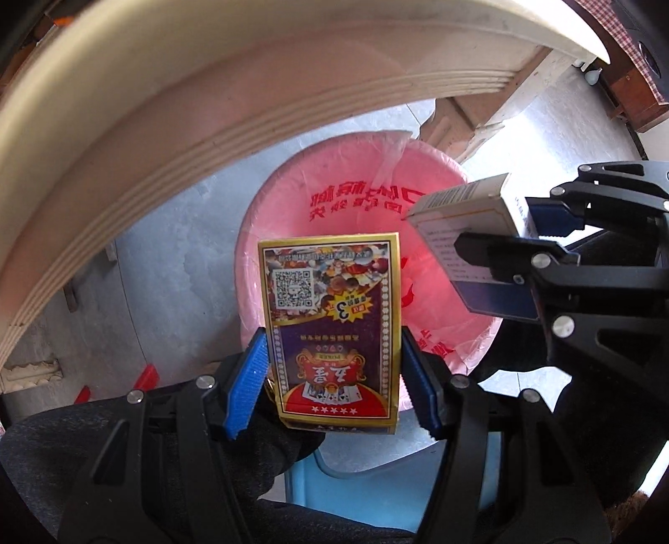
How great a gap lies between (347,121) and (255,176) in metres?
0.240

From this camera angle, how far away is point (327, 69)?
0.090 metres

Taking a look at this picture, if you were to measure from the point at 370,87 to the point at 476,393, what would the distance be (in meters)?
0.148

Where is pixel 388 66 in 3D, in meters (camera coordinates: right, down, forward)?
(0.027, -0.102, 0.099)

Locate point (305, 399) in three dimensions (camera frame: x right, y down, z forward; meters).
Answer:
(-0.014, 0.060, 0.109)

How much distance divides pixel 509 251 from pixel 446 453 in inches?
3.01

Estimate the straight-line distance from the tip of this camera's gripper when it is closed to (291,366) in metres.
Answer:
0.031

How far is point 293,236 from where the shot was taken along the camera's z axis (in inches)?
12.24

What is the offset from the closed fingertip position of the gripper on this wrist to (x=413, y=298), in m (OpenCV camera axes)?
(0.122, 0.010, 0.256)

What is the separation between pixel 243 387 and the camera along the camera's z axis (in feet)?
0.263

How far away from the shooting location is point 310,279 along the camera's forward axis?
0.107 metres

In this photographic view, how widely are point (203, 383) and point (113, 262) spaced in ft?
2.068

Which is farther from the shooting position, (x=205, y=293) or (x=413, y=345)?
(x=205, y=293)

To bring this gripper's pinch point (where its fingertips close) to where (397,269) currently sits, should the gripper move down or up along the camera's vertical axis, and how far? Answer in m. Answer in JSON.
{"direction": "up", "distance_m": 0.035}

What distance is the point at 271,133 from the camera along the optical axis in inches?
4.80

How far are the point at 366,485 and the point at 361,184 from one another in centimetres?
37.2

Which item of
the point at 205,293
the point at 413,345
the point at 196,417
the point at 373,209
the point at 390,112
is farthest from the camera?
the point at 390,112

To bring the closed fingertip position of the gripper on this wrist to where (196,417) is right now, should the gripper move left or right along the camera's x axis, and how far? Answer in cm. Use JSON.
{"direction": "left", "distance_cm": 3.9}

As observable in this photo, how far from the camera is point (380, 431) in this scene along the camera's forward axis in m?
0.103

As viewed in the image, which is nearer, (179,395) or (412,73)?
(179,395)

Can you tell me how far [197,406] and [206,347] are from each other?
18.37 inches

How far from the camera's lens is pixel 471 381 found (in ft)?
0.243

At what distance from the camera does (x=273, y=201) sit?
0.725ft

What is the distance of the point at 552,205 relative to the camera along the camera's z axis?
8.1cm

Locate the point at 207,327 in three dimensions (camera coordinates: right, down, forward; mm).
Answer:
(-255, 116, 460)

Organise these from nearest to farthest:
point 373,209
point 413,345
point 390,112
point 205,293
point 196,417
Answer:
point 196,417 < point 413,345 < point 373,209 < point 205,293 < point 390,112

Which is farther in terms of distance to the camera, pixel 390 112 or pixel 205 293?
pixel 390 112
